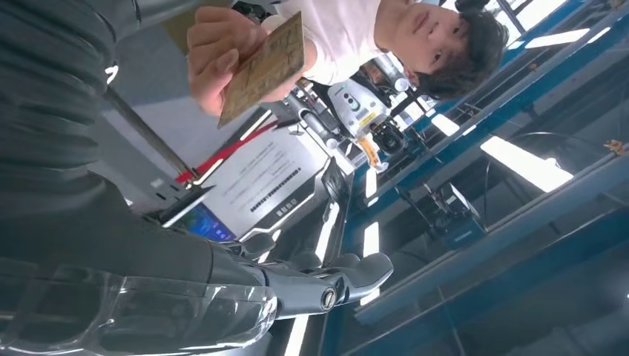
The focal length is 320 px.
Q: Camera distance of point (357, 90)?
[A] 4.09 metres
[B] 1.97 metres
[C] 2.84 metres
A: B
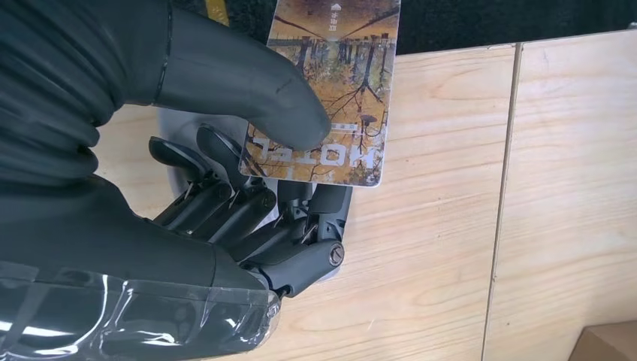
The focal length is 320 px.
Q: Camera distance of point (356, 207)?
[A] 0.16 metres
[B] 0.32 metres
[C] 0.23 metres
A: C
